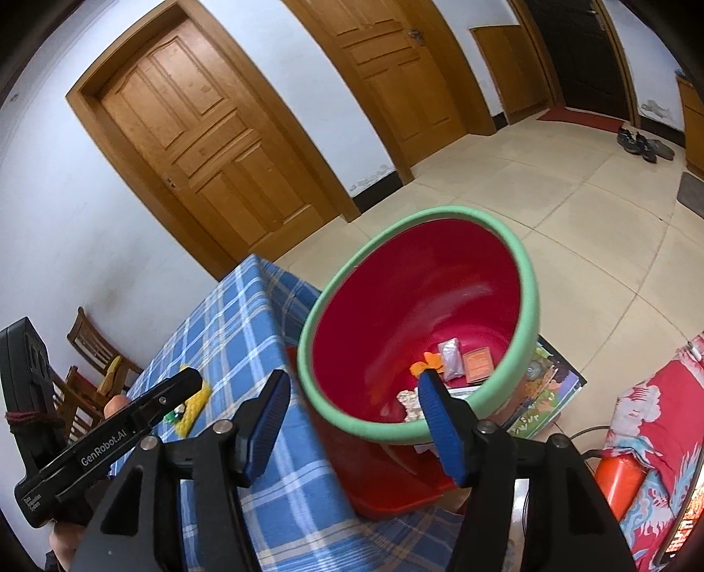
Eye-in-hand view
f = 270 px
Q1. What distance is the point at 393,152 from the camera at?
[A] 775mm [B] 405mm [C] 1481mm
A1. C

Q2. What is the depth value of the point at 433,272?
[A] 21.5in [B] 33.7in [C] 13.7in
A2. C

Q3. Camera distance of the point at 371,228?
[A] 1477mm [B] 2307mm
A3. A

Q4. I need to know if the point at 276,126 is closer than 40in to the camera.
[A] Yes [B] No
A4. B

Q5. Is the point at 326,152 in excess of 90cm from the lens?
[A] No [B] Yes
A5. B

